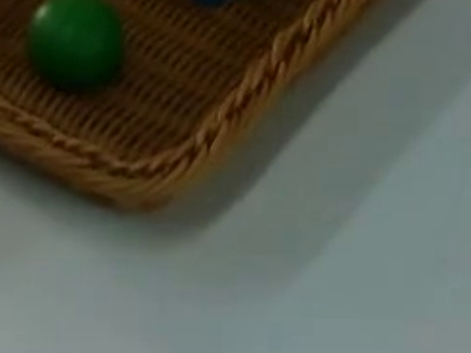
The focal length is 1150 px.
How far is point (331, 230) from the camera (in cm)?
49.9
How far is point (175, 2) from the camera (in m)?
0.585
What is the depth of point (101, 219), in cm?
50.8
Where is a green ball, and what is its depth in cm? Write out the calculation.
Position in the image: (76, 44)
Edges: (29, 41), (122, 41)
Size in pixels = 122 - 29 = 93 px
Physical size ≈ 4.2 cm
Depth = focal length * physical size / size in pixels = 1150 * 4.2 / 93 = 51.9 cm
